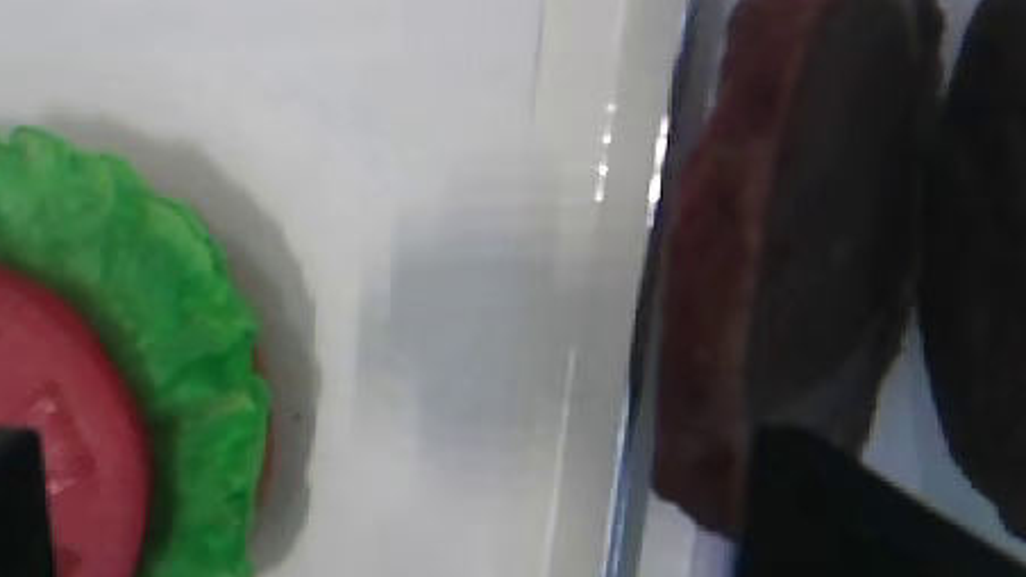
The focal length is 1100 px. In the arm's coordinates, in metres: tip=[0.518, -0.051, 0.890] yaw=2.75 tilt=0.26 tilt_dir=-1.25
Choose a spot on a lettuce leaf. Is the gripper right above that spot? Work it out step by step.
Lettuce leaf: at (64, 214)
Spot straight below the gripper: (479, 308)
Gap right in the image ≈ -0.076 m
Gap up in the image ≈ 0.019 m
Image right, in the arm's axes = (cos(yaw), sin(yaw)) = (cos(2.75), sin(2.75)) = (-0.924, 0.382)
Image up, in the arm's axes = (-sin(yaw), cos(yaw)) = (-0.382, -0.924)
Move = gap right × image right + gap up × image up = -0.076 × (-0.924, 0.382) + 0.019 × (-0.382, -0.924) = (0.063, -0.047) m
New position = tip + move = (0.518, -0.051) + (0.063, -0.047) = (0.581, -0.098) m
Distance to move = √(0.063² + (-0.047)²) = 0.079 m
Lined up (within 0.02 m)? 0.079 ≥ 0.02, so no
